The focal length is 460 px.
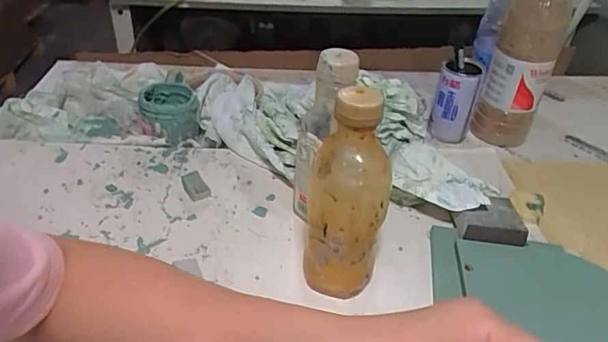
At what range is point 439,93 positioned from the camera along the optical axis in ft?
2.35

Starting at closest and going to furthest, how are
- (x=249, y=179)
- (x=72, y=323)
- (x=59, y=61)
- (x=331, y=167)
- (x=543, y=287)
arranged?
(x=72, y=323) < (x=331, y=167) < (x=543, y=287) < (x=249, y=179) < (x=59, y=61)

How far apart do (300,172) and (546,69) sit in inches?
16.38

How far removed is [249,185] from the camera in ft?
1.98

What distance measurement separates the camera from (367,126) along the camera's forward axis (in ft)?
1.22

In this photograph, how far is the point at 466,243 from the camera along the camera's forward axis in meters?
0.52

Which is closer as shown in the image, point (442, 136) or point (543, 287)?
point (543, 287)

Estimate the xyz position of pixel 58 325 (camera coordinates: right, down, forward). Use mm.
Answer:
(-160, 101, 301)

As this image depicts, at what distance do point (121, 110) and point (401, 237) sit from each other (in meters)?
0.45

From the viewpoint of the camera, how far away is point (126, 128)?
2.301 feet

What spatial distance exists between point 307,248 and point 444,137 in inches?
15.64

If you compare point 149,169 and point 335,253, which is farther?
point 149,169

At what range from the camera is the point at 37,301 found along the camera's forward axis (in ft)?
0.92

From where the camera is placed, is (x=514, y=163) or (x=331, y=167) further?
(x=514, y=163)

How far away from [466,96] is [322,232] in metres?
0.39

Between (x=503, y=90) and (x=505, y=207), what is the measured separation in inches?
9.02

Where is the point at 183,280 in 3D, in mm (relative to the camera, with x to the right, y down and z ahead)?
(-80, 73, 307)

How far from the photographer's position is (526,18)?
0.67 metres

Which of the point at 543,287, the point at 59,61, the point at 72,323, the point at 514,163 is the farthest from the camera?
the point at 59,61

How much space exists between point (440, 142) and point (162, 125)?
0.44 m

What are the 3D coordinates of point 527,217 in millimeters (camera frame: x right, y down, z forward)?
(278, 57, 572)

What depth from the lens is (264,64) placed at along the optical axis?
927 mm

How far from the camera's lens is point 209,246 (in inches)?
20.43
